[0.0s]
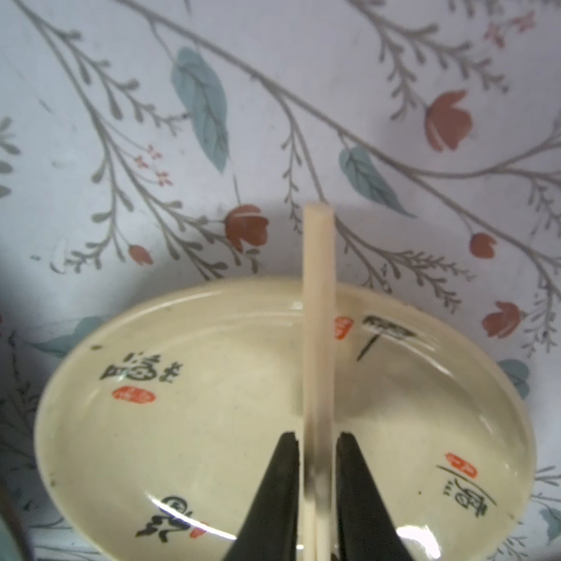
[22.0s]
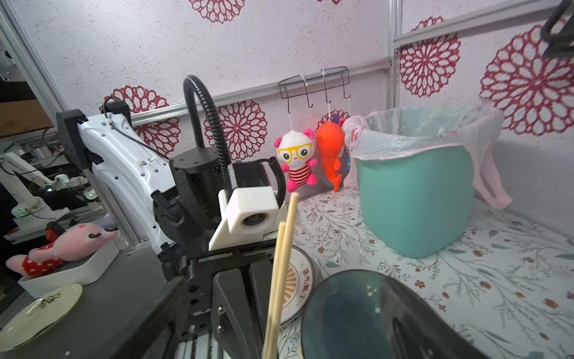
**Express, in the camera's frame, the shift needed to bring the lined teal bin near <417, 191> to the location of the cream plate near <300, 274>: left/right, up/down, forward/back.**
Left 202 mm; down 181 mm; forward 92 mm

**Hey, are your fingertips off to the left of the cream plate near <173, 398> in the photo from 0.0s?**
No

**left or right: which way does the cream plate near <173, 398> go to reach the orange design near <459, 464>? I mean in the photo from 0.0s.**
Right

